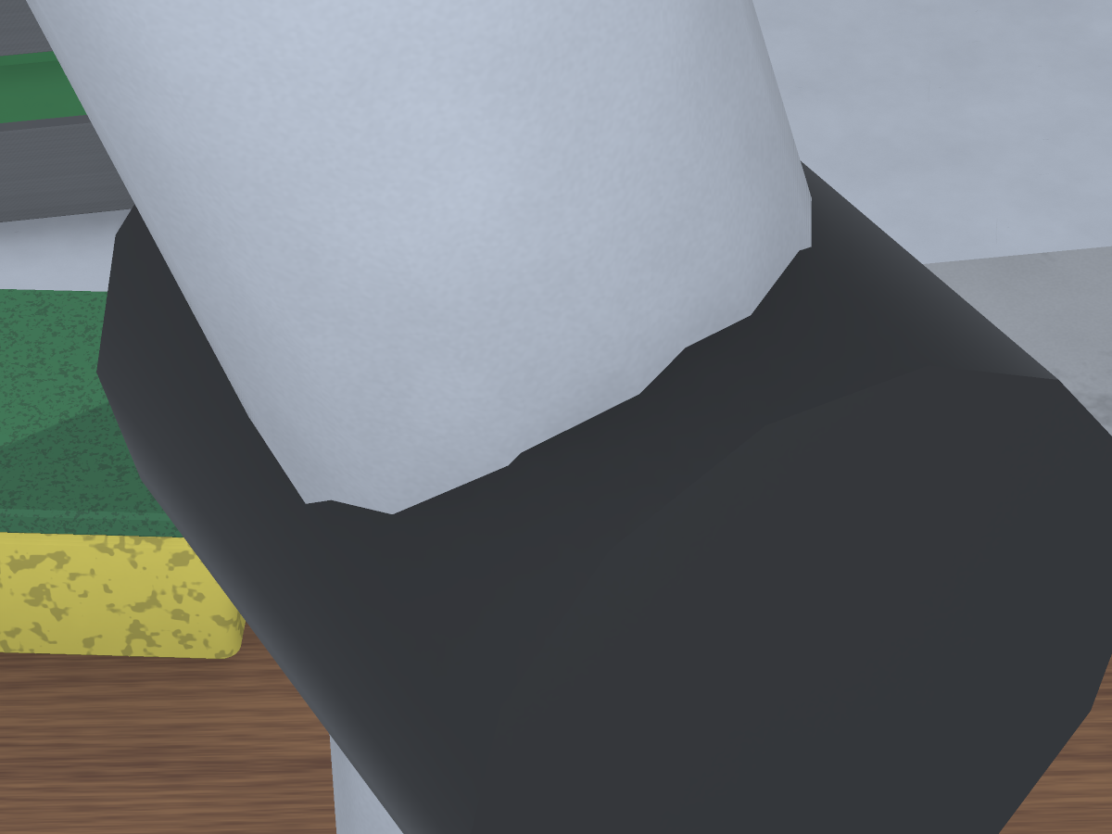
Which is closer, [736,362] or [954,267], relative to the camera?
[736,362]

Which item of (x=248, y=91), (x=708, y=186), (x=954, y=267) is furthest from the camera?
(x=954, y=267)

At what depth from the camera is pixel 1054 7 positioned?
7.060 feet

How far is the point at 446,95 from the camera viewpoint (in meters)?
0.27

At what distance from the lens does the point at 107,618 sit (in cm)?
57.7

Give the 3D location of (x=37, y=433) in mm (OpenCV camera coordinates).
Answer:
(-103, 3, 581)

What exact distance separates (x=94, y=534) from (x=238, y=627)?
0.122 feet

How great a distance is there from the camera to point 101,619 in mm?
578

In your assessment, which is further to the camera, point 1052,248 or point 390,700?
point 1052,248

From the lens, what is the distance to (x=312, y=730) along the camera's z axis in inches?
22.43

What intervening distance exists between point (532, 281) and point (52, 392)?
32.1 centimetres

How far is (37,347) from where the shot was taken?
1.977 ft

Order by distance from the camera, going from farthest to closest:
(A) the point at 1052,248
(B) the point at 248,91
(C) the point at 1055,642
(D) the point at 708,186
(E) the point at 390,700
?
(A) the point at 1052,248 → (C) the point at 1055,642 → (E) the point at 390,700 → (D) the point at 708,186 → (B) the point at 248,91

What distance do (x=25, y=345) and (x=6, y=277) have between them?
1310 mm

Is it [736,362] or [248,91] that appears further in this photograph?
[736,362]

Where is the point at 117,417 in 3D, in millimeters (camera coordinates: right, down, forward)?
(-56, 0, 373)

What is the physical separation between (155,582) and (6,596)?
0.099 feet

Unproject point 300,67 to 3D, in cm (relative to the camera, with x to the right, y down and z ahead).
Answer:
(-2.3, -3.1, 26.3)

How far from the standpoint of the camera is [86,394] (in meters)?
0.59

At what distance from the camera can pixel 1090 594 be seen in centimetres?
33.7

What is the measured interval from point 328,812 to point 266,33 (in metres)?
0.31

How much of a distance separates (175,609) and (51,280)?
4.398 ft

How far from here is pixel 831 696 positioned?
32.2 cm
